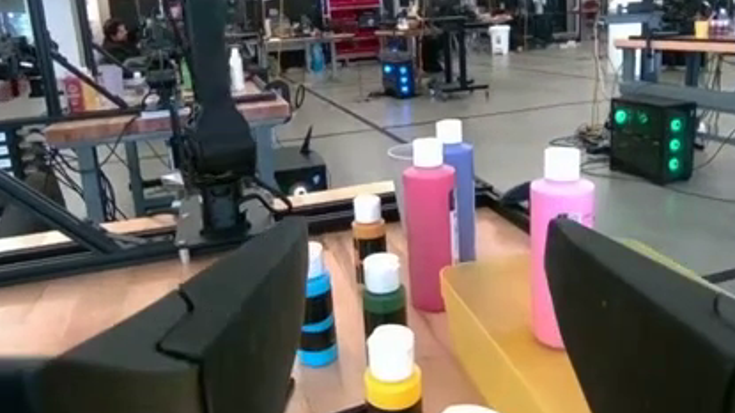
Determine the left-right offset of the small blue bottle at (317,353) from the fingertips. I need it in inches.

2.4 in to the left, approximately.

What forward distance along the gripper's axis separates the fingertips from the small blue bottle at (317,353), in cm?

Still 28.5 cm.

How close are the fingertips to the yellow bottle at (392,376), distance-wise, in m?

0.245 m.

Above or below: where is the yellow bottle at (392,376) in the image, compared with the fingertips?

The yellow bottle at (392,376) appears below the fingertips in the image.

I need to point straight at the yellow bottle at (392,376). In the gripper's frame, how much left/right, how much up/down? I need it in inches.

The gripper should go 0.2 in to the left and 7.2 in down.

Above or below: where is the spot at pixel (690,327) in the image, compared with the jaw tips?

In the image, the spot at pixel (690,327) is below the jaw tips.

